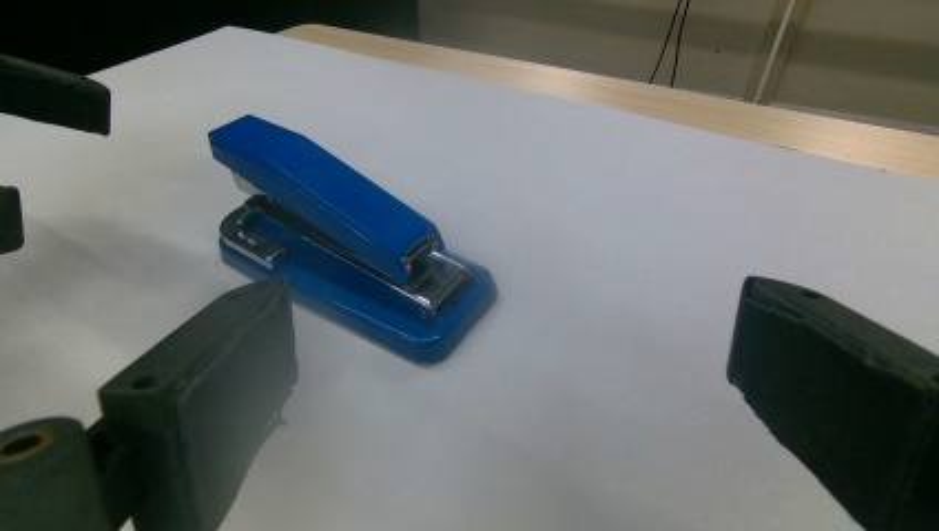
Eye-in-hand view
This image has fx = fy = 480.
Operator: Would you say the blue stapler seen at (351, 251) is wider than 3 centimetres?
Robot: Yes
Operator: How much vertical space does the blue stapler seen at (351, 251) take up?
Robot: Its top is 5.7 centimetres up.
